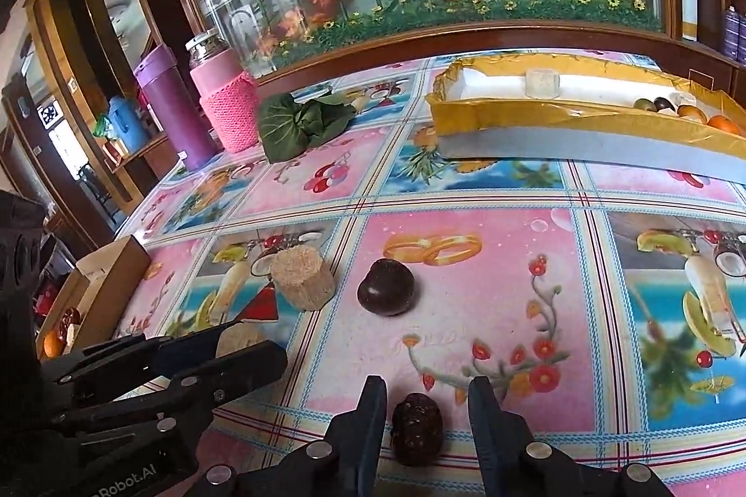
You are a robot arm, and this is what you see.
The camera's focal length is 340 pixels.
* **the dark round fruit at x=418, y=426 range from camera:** 5 inches
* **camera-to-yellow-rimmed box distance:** 8 inches
